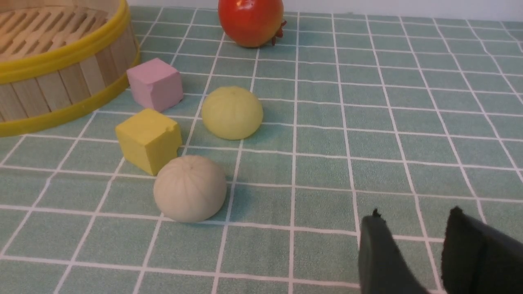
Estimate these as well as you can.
(1) distance from camera to the basket in cm? Digits only.
Solution: 32.6
(2) Exceeds 10 centimetres in width: the yellow-green bun? True or false?
Solution: false
(3) The yellow-green bun at <231, 106> is how far from the basket at <70, 47> in cm? Digits only.
Solution: 15.0
